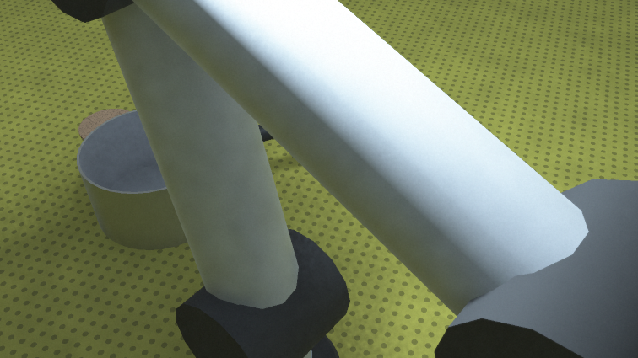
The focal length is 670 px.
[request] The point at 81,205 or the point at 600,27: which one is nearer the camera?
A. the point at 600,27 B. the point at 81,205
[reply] B.
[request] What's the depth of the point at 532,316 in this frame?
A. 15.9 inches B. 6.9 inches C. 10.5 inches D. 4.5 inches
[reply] C.
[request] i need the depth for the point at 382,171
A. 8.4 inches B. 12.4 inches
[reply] B.
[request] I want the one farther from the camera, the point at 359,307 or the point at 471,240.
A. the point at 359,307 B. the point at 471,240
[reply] A.
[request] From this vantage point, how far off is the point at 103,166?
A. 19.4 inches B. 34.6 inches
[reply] B.
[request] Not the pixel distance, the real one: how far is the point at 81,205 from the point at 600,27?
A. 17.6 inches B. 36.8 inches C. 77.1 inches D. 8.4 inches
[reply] B.
